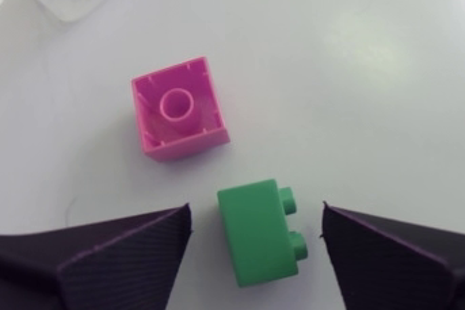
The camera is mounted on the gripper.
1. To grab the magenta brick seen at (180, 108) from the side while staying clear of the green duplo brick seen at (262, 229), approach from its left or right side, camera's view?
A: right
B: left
B
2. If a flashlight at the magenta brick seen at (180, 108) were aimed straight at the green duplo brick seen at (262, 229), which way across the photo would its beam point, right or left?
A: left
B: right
B
